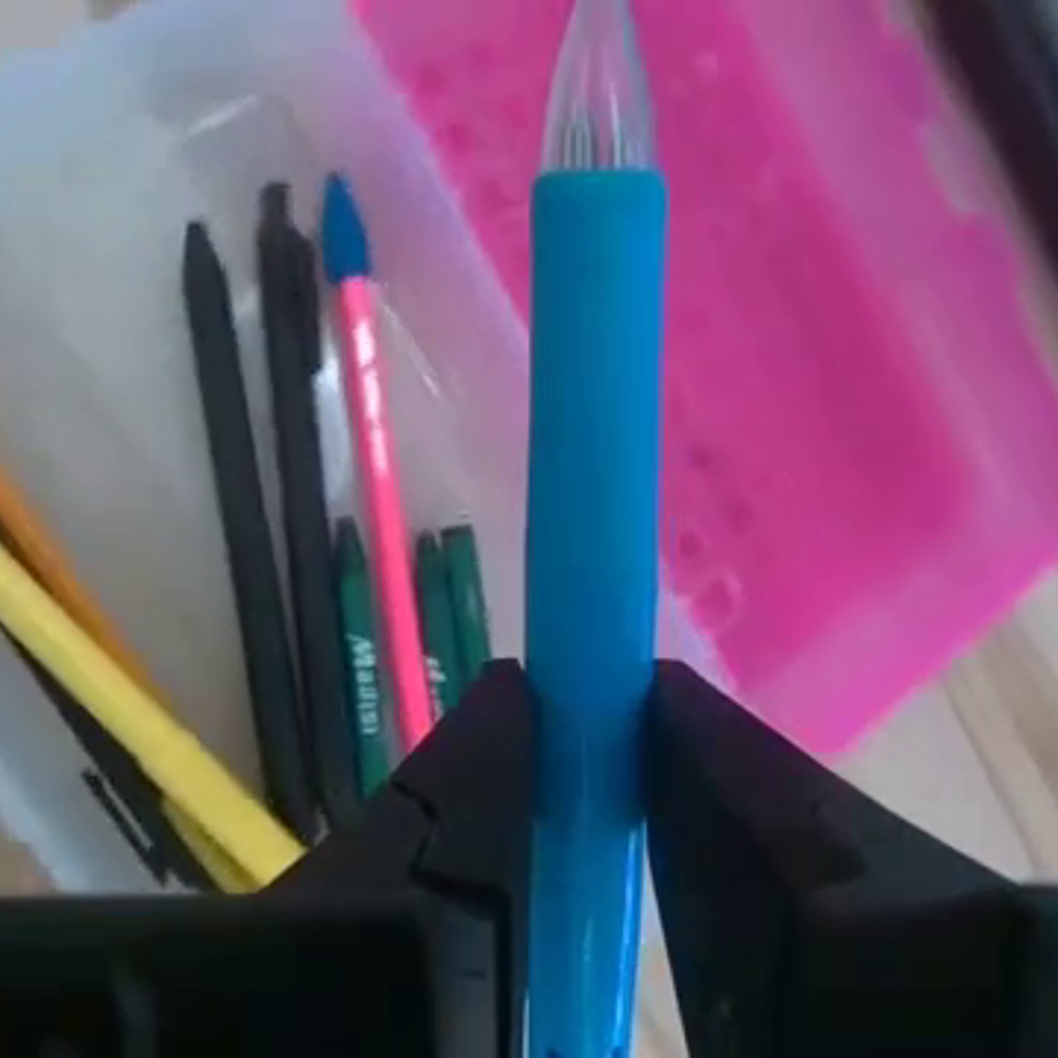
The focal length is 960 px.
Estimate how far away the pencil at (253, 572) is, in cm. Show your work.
Real span ≈ 13.6 cm
Opposite edges: (193, 224), (298, 832)
Span in the image = √((298 - 193)² + (832 - 224)²) = 617 px
Distance = focal length × real span / span in the image = 960 × 13.6 / 617 = 21.2 cm
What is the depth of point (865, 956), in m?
0.051
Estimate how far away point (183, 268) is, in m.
0.208
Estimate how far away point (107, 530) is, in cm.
20.7
